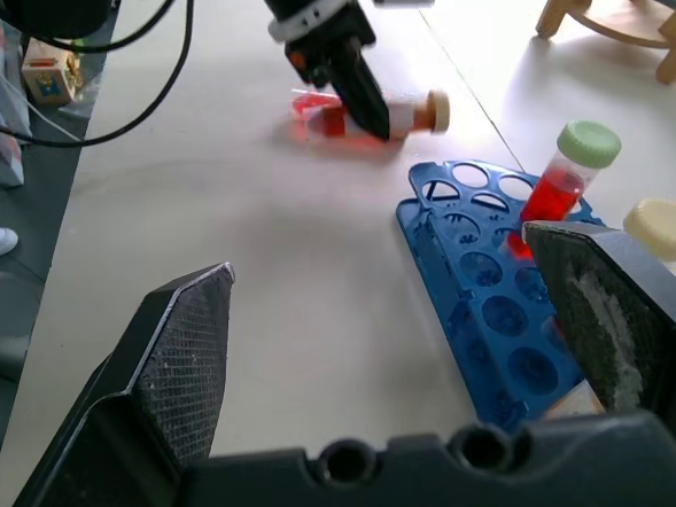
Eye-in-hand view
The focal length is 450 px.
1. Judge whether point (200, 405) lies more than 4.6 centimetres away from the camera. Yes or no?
yes
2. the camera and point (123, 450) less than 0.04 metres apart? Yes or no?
no
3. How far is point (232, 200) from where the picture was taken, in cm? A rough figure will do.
34 centimetres
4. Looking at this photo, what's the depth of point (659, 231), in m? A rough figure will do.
0.22 metres
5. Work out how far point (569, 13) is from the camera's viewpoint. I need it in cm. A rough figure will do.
56 centimetres
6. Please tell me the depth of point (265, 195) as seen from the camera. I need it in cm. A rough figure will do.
35 centimetres
